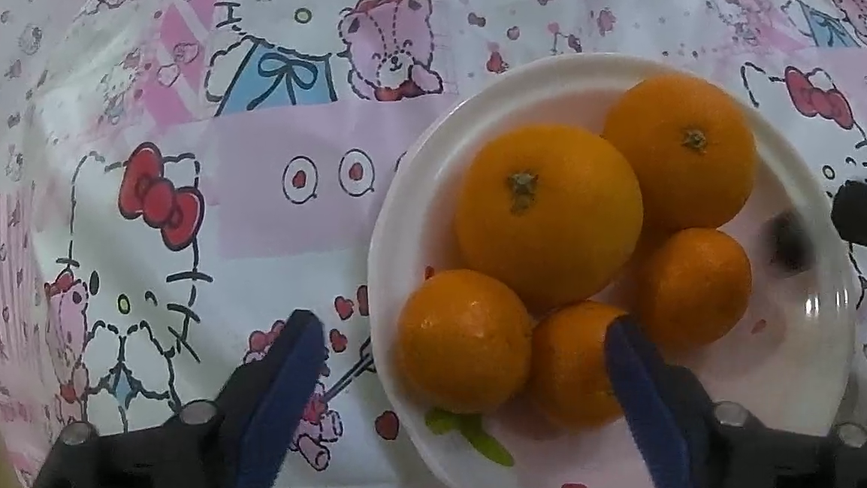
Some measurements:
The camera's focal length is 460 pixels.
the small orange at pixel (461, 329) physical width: 3.7 cm
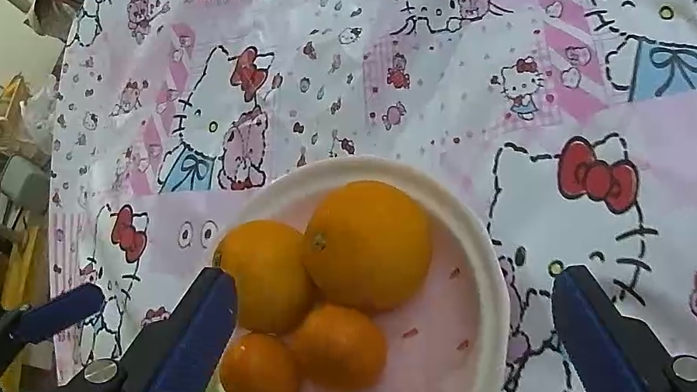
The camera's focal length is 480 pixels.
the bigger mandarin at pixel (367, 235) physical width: 6.0 cm
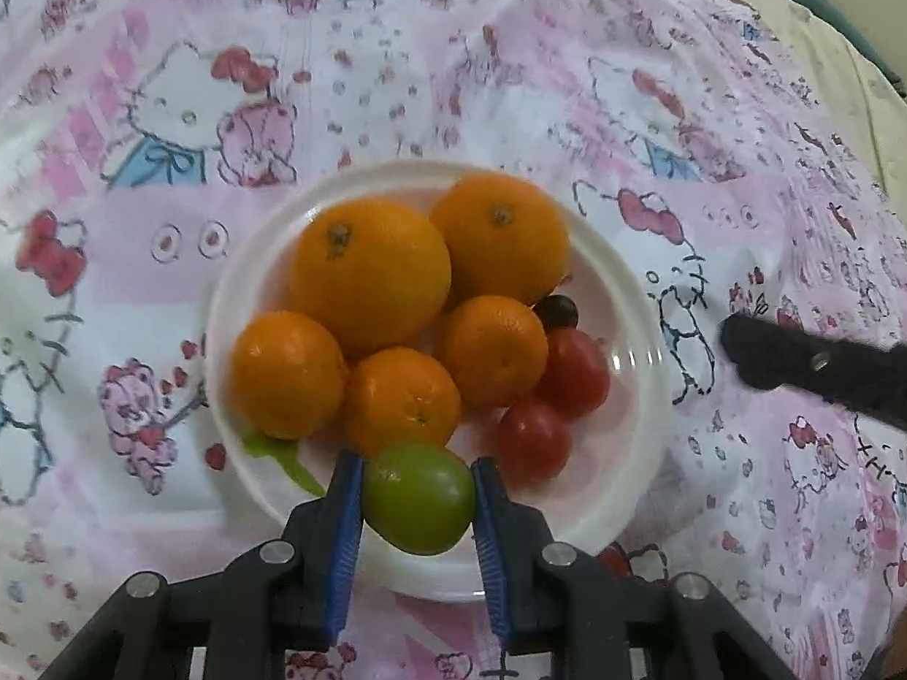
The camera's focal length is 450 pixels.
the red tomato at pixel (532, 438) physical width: 3.1 cm
